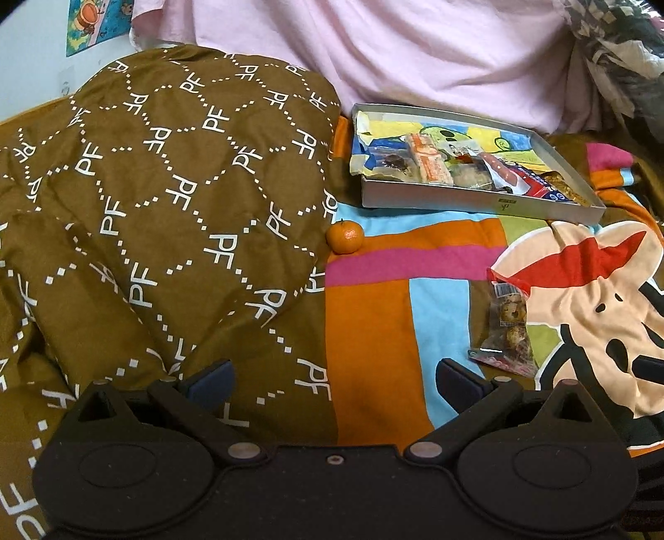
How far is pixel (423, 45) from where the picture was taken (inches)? 16.0 inches.
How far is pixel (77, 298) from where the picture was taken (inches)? 5.2 inches.
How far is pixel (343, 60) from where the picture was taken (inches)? 16.3 inches.
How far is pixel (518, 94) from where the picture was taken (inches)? 17.8 inches.
